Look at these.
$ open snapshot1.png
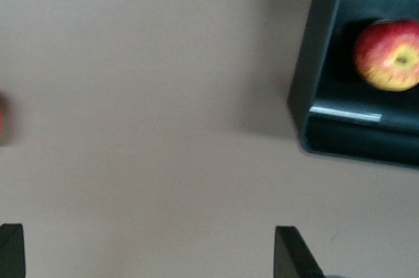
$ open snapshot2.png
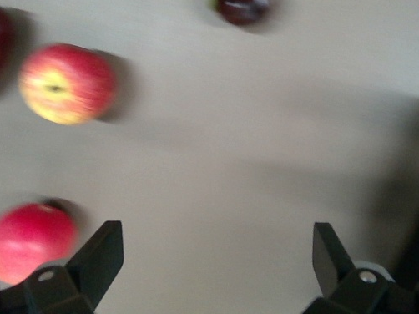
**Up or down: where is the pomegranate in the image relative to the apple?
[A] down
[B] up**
[A] down

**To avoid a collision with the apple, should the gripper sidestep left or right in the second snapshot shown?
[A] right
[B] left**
[A] right

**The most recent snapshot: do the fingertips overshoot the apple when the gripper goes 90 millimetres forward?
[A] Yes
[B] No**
[B] No

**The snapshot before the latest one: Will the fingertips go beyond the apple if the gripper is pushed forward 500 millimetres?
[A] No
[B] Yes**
[B] Yes

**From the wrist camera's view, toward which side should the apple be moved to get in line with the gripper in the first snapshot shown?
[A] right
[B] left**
[B] left

